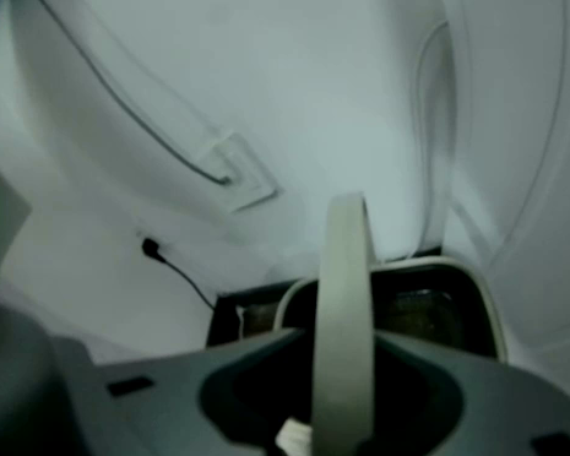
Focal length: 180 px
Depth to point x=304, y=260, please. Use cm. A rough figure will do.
33
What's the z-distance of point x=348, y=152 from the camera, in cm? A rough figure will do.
18
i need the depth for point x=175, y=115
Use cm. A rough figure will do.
18
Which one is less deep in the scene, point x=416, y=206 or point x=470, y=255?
point x=470, y=255
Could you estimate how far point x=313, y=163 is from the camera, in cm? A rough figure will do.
20
